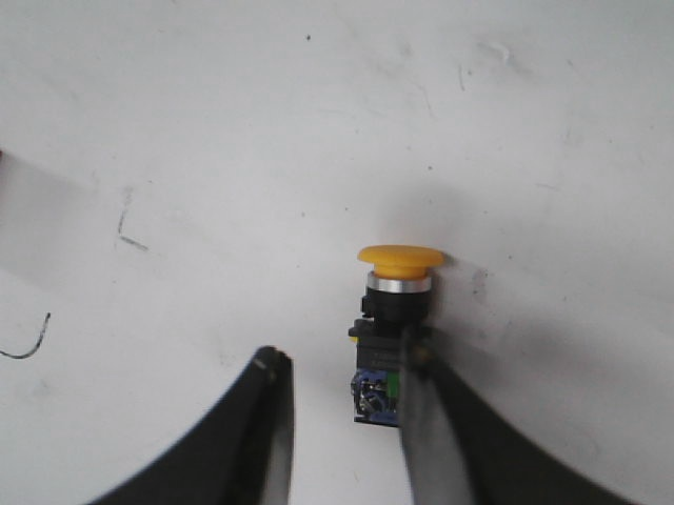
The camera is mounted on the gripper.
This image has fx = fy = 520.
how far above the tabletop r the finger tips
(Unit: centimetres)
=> 13.8 centimetres
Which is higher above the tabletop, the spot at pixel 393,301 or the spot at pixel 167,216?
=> the spot at pixel 393,301
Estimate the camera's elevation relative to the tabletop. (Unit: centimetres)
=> 25.1 centimetres
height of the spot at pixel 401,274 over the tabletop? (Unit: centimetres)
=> 2.8 centimetres
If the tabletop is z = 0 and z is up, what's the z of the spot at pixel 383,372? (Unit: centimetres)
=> 2.9 centimetres
